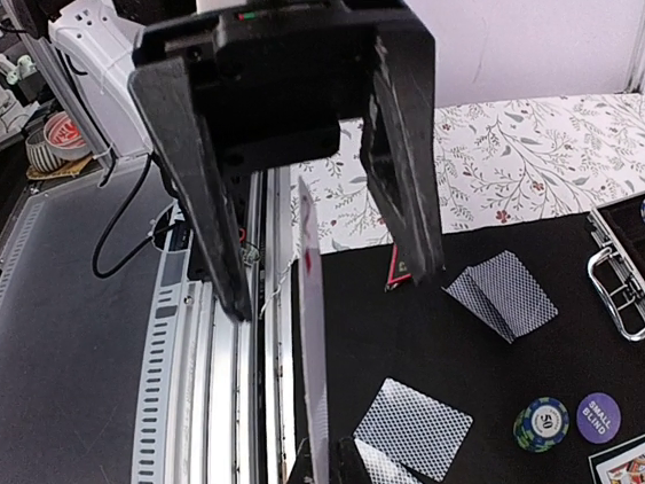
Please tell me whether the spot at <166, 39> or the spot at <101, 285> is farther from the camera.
The spot at <101, 285>
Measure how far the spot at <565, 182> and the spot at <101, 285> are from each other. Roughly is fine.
0.62 metres
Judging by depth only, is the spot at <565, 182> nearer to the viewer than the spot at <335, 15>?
No
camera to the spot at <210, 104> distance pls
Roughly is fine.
0.12 metres
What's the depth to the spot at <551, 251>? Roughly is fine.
0.37 metres
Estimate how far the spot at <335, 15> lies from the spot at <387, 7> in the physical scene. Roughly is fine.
0.02 metres
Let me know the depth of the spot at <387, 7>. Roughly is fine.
0.12 metres
